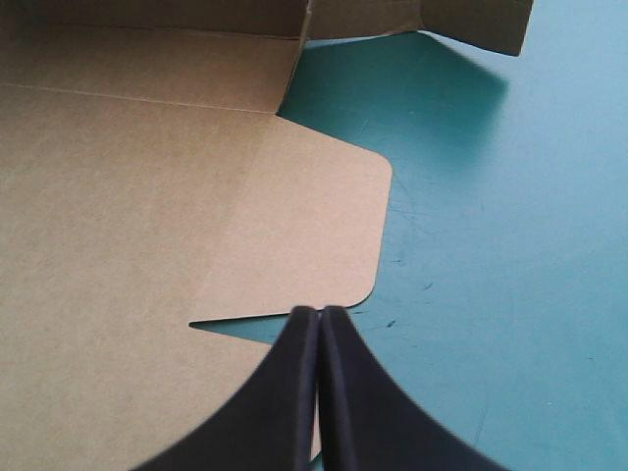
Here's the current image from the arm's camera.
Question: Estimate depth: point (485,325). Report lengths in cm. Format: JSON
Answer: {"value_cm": 26.8}

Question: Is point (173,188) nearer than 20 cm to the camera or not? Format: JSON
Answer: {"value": false}

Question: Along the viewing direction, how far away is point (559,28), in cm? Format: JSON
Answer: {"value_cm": 43.7}

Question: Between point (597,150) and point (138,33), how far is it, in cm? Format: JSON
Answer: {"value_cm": 39.2}

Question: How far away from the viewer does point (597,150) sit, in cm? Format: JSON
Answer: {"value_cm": 34.6}

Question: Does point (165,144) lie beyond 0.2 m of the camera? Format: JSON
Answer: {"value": true}

